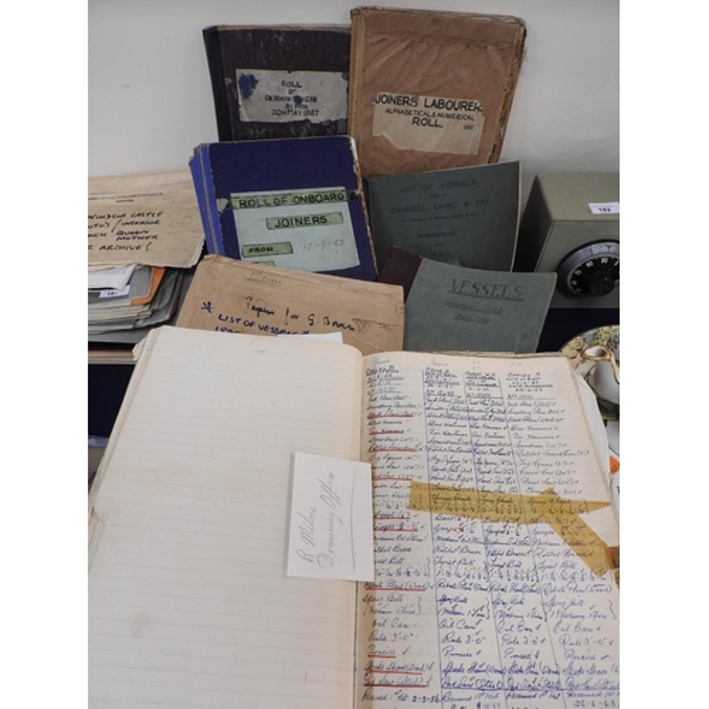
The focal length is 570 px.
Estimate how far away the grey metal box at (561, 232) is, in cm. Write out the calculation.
Opposite edges: (567, 173), (567, 307)
Physical span ≈ 23.2 cm
Span in the image = 307 - 173 = 134 px
Distance from the camera = focal length × physical span / span in the image = 570 × 23.2 / 134 = 98.7 cm
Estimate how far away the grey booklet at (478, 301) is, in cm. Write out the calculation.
Opposite edges: (379, 281), (549, 308)
Physical span ≈ 27.3 cm
Span in the image = √((549 - 379)² + (308 - 281)²) = 172 px
Distance from the camera = focal length × physical span / span in the image = 570 × 27.3 / 172 = 90.5 cm
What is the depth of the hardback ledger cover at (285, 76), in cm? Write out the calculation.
Opposite edges: (210, 82), (348, 82)
Physical span ≈ 22.3 cm
Span in the image = 348 - 210 = 138 px
Distance from the camera = focal length × physical span / span in the image = 570 × 22.3 / 138 = 92.1 cm
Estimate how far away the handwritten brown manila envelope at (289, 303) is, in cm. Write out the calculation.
Opposite edges: (188, 289), (403, 321)
Physical span ≈ 33.3 cm
Span in the image = √((403 - 188)² + (321 - 289)²) = 217 px
Distance from the camera = focal length × physical span / span in the image = 570 × 33.3 / 217 = 87.5 cm
